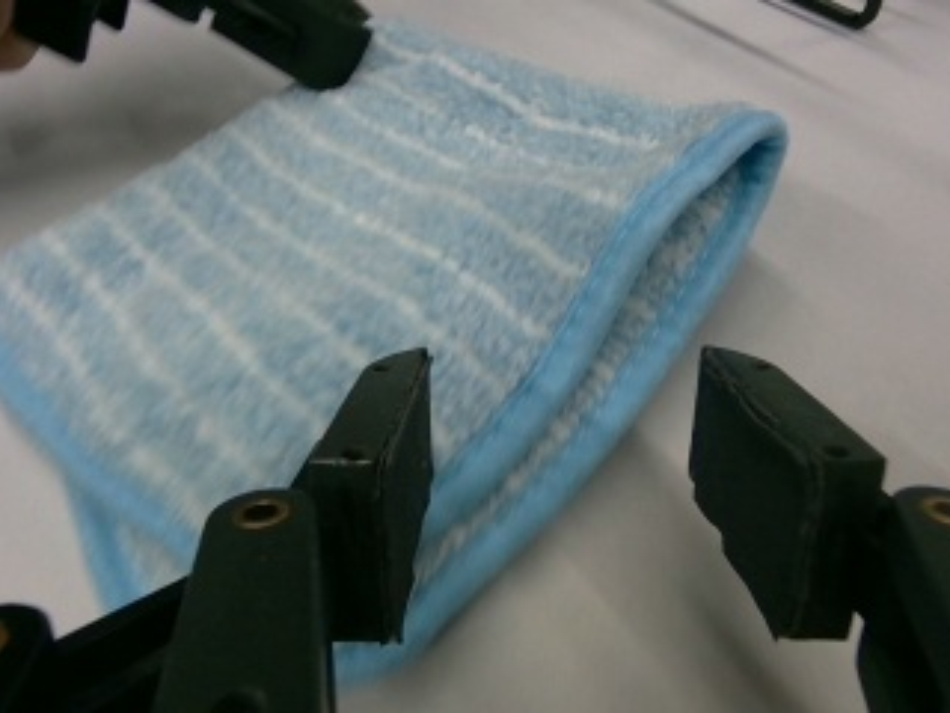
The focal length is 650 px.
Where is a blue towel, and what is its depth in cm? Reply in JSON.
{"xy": [491, 215], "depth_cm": 15.4}
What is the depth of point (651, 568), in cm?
12.2
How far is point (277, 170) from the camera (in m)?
0.182
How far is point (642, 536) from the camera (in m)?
0.125
